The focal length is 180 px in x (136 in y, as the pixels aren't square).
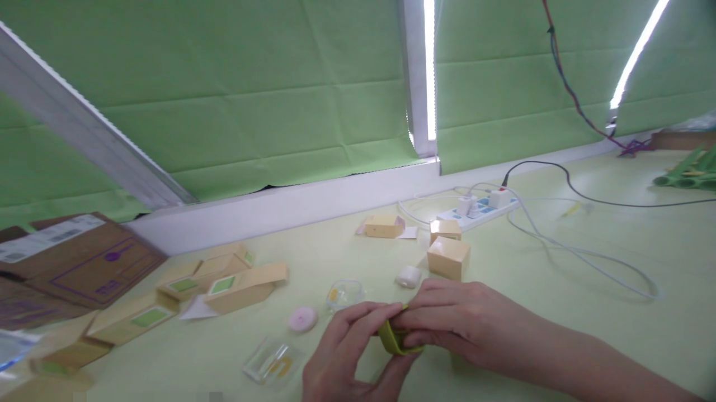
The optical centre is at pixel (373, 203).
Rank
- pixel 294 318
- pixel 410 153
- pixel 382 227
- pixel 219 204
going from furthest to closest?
pixel 410 153 > pixel 219 204 > pixel 382 227 > pixel 294 318

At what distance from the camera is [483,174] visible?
0.65 meters

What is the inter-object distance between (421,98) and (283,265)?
661 mm

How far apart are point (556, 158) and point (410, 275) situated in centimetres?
83.0

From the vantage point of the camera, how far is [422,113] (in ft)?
1.80

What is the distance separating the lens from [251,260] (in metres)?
0.41

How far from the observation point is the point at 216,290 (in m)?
0.29

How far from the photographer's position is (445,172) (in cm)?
58.4

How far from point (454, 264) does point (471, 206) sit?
0.687ft

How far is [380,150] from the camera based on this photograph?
59.7 cm

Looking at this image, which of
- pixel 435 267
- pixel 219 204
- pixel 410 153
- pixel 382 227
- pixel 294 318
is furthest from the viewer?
pixel 410 153

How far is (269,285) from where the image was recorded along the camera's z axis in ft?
1.04

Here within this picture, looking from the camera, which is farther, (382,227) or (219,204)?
(219,204)

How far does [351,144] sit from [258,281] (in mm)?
518

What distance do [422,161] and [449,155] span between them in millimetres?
84

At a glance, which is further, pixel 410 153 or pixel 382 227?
pixel 410 153

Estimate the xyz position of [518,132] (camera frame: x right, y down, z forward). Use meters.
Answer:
(0.486, -0.317, 0.611)

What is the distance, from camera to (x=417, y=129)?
0.57 m

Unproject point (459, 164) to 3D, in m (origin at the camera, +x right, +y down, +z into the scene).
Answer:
(0.274, -0.165, 0.582)

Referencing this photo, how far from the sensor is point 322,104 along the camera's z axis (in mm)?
495

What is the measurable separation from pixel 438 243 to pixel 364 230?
7.87 inches

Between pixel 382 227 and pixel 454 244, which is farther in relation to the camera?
pixel 382 227

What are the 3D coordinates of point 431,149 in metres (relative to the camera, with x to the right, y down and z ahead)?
(0.199, -0.243, 0.617)
